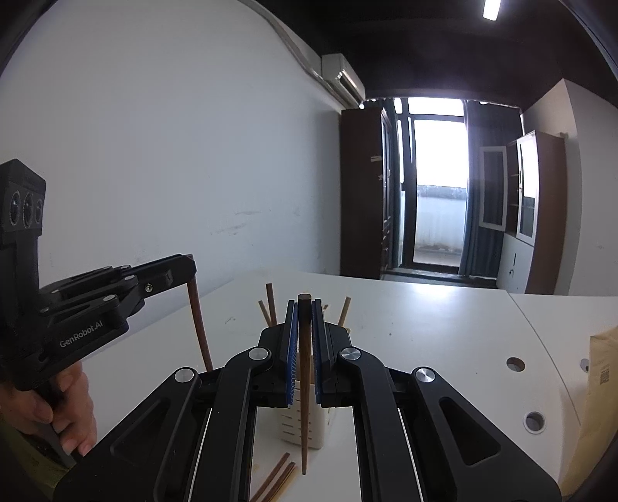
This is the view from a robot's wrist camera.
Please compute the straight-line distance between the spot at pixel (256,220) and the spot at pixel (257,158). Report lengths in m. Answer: ~0.33 meters
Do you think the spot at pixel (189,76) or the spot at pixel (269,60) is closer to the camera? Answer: the spot at pixel (189,76)
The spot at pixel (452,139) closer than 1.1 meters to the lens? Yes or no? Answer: no
